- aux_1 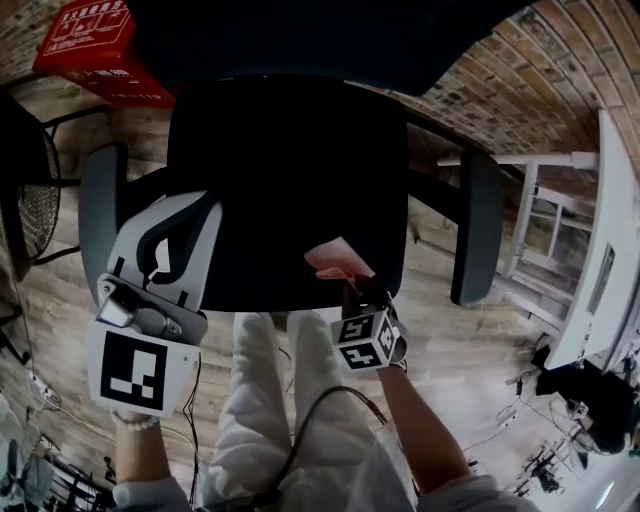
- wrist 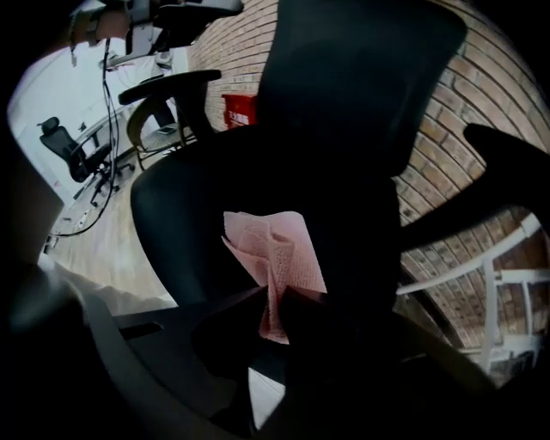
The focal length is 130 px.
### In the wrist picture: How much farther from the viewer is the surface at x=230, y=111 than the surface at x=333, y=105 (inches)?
14.0 in

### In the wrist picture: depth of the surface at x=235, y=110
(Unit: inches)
22.8 in

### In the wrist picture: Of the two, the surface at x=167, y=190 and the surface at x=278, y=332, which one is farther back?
The surface at x=167, y=190

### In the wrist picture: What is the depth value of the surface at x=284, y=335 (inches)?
3.8 in

